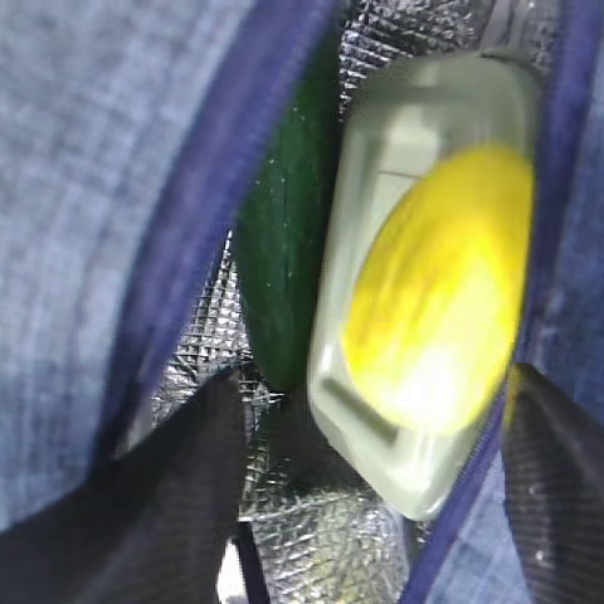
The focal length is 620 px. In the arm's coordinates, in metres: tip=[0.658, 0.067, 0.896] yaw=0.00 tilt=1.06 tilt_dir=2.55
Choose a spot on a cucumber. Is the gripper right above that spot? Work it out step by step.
Cucumber: pixel (278, 235)
Where the gripper would land: (369, 408)
Offset right in the image ~ -0.083 m
Offset up in the image ~ 0.047 m
Image right, in the arm's axes = (cos(yaw), sin(yaw)) = (cos(0.00), sin(0.00)) = (1.000, 0.000)
Image up, in the arm's axes = (-sin(yaw), cos(yaw)) = (0.000, 1.000)
Move = offset right * image right + offset up * image up = -0.083 * (1.000, 0.000) + 0.047 * (0.000, 1.000) = (-0.083, 0.047) m
Target = tip + move = (0.658, 0.067) + (-0.083, 0.047) = (0.575, 0.114) m
Length of the move = sqrt((-0.083)**2 + 0.047**2) = 0.095 m
Lined up (within 0.02 m)? 0.095 >= 0.02, so no
